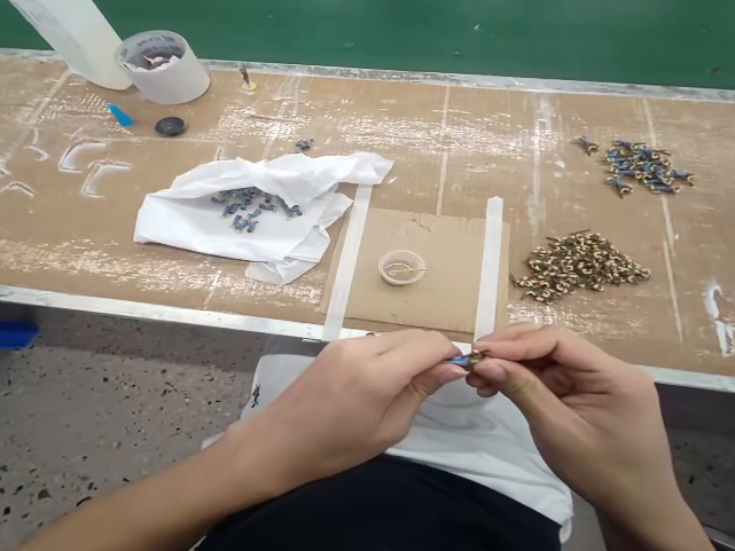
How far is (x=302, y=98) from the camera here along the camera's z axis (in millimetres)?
409

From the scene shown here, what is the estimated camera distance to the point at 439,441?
1.276ft

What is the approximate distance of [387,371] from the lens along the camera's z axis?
18.2cm

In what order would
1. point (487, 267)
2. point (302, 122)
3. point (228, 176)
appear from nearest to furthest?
point (228, 176), point (487, 267), point (302, 122)

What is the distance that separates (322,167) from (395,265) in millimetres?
138

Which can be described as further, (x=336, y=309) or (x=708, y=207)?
(x=708, y=207)

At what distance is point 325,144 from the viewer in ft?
1.28

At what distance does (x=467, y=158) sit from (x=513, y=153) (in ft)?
0.16

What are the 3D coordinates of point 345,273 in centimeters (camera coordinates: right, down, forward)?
(-2.2, -0.3, 33.9)

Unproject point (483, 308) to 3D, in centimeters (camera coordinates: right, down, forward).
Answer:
(10.2, 3.7, 33.5)

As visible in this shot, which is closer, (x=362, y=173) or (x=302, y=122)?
(x=362, y=173)

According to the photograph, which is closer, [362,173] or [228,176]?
[228,176]

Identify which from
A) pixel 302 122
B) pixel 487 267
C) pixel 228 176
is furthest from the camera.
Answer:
pixel 302 122

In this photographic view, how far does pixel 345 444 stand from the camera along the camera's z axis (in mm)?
186

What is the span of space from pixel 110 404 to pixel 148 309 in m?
0.95

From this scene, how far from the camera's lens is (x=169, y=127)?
1.269 feet

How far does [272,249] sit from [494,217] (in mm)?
222

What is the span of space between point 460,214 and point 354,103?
8.69 inches

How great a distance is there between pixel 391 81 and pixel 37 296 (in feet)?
1.63

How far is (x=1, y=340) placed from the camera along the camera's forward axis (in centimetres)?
104.1

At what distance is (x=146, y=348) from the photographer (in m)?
1.03

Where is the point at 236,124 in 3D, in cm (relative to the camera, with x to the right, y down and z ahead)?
(-15.3, -23.3, 39.5)

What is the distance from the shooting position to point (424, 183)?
0.38 meters
